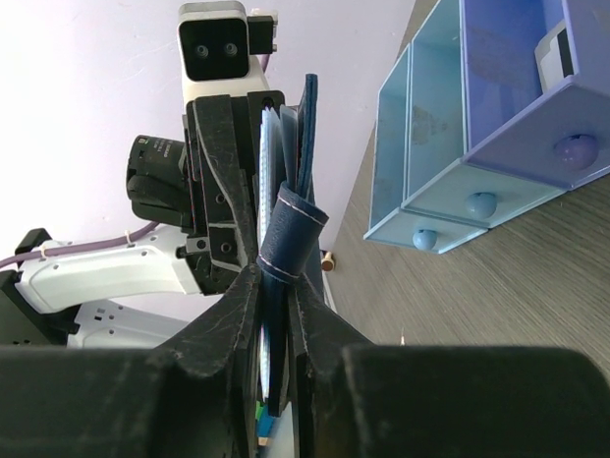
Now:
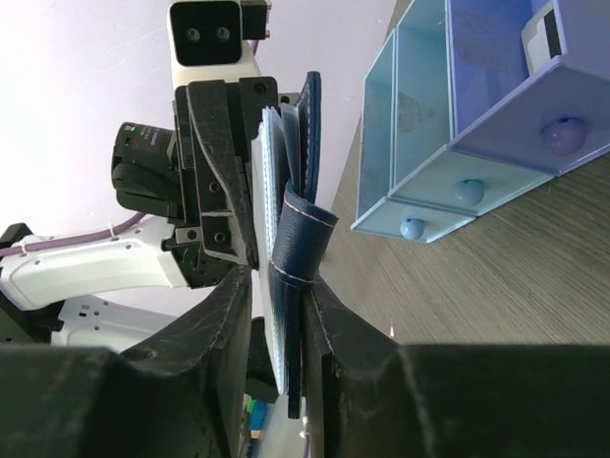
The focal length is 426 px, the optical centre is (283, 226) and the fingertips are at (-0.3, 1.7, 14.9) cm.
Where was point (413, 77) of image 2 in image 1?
[427, 90]
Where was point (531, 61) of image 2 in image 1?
[545, 78]
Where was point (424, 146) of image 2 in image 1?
[438, 159]
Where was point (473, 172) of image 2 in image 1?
[486, 185]
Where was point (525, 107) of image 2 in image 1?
[537, 124]
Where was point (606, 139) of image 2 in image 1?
out of view
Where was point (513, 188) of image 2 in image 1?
[525, 201]
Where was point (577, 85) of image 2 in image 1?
[589, 103]
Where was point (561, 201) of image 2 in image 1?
[573, 215]
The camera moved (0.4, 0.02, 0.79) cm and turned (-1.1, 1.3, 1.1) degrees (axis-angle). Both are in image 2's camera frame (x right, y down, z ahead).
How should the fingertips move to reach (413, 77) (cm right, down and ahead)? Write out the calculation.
Match in image 1: (427, 90)
Lens distortion: small
Without the rotation = (427, 90) rotated by (1.1, -1.3, -1.1) degrees = (414, 79)
Parallax in y = 79 - 77 = 2 px, too small to triangulate
Depth by eye: about 34.7 cm
Right of the camera = (x - centre x) * depth / focal length = (413 - 283) * 34.7 / 426 = 10.6 cm
Down from the camera = (y - centre y) * depth / focal length = (77 - 226) * 34.7 / 426 = -12.1 cm
Offset = (right, down, depth) - fingertips = (10.6, -12.1, 34.7) - (-0.3, 1.7, 14.9) = (10.9, -13.8, 19.8) cm
Between the fingers? no
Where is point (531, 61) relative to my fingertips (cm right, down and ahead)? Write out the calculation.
Match in image 1: (545, 78)
Lens distortion: small
Without the rotation = (545, 78) rotated by (1.1, -1.3, -1.1) degrees = (531, 66)
Parallax in y = 66 - 61 = 5 px, too small to triangulate
Depth by eye: about 27.0 cm
Right of the camera: about 15.9 cm
Down from the camera: about -10.6 cm
Offset = (right, down, depth) - fingertips = (15.9, -10.6, 27.0) - (-0.3, 1.7, 14.9) = (16.2, -12.3, 12.1) cm
Between the fingers? no
